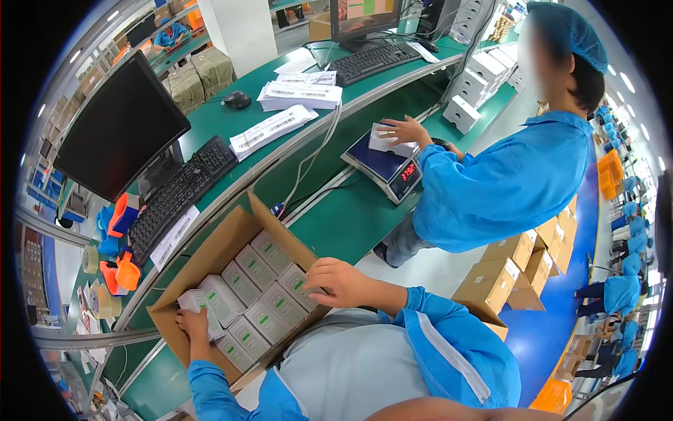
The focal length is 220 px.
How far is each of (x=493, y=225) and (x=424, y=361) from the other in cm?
43.0

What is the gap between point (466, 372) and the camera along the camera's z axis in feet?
0.556

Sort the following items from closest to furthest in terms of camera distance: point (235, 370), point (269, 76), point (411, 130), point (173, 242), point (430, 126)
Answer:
1. point (173, 242)
2. point (235, 370)
3. point (269, 76)
4. point (411, 130)
5. point (430, 126)

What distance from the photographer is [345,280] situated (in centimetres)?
40.9

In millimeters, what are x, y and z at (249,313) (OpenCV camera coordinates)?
(-305, 296, 612)

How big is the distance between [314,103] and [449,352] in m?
0.613

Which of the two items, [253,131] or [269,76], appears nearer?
[253,131]

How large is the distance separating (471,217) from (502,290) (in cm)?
97.1

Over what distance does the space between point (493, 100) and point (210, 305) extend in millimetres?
2014

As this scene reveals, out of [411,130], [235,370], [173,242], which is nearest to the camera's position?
[173,242]

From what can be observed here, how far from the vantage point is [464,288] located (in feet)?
4.547

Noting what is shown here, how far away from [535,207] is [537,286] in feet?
4.447

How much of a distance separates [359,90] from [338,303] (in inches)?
23.15

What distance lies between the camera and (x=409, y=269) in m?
1.467

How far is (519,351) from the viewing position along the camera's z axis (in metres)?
1.270

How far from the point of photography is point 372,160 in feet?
2.769

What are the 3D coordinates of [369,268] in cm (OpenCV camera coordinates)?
(23.1, 39.1, 182.7)

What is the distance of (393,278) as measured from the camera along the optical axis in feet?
5.031

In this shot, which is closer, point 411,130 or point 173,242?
point 173,242

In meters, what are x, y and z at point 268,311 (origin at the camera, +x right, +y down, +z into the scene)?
(-0.235, 0.281, 0.616)

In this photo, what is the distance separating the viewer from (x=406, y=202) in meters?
0.893

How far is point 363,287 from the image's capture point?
1.394 ft

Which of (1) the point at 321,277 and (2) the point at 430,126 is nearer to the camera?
(1) the point at 321,277
